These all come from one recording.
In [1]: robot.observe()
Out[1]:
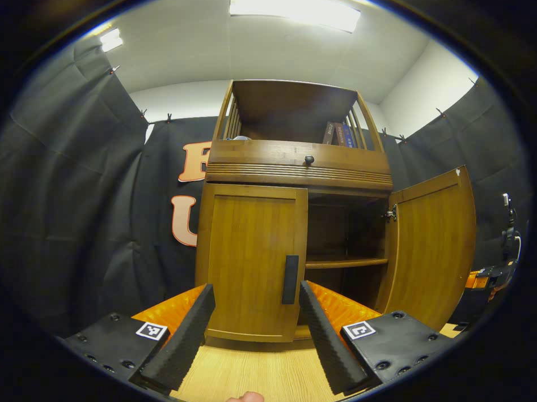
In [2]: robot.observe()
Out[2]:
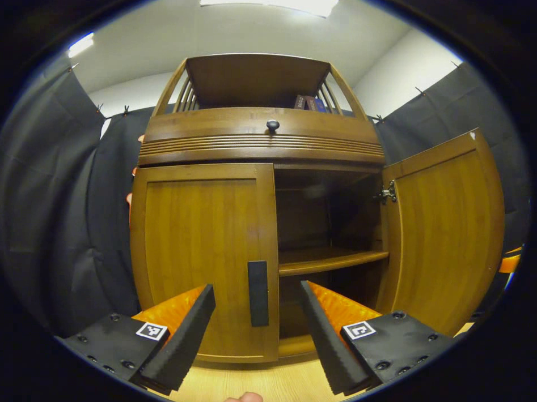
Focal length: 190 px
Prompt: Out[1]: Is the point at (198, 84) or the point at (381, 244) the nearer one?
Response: point at (381, 244)

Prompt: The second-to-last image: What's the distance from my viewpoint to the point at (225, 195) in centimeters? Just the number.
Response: 47.8

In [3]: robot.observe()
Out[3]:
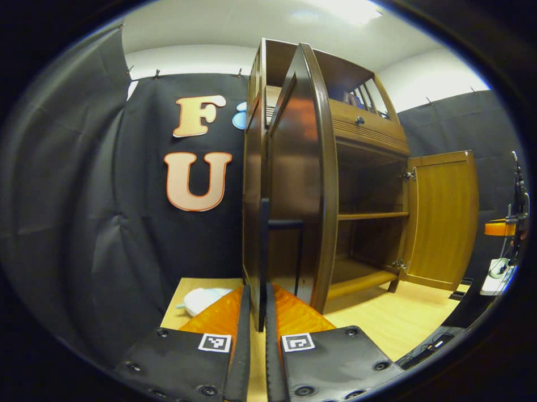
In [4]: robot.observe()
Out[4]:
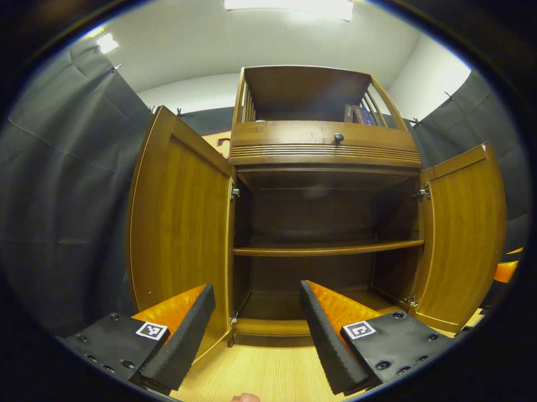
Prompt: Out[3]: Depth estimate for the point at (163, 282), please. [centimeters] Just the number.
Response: 74.9

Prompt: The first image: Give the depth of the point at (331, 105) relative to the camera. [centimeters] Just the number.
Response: 76.6

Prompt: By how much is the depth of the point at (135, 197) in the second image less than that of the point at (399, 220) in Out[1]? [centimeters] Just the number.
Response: 13.4

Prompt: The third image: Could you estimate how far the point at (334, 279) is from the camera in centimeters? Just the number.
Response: 61.4

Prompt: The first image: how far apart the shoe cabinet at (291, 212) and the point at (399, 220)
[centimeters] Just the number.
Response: 32.5

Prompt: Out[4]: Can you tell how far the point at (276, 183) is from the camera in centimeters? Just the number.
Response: 67.3

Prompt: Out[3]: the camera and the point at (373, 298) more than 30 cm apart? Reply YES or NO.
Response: YES

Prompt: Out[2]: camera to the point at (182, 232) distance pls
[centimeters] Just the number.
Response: 29.7

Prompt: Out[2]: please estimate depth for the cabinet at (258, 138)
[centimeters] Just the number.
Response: 35.8

